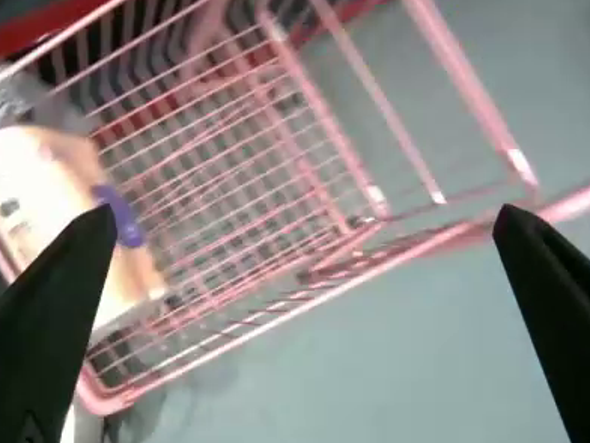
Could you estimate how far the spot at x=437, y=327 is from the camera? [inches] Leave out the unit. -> 48.8
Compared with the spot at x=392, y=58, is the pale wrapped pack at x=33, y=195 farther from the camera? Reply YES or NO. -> NO
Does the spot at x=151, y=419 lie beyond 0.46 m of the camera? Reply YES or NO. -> YES
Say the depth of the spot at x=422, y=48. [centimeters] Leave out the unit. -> 131.0
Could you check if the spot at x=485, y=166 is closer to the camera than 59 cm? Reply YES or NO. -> NO
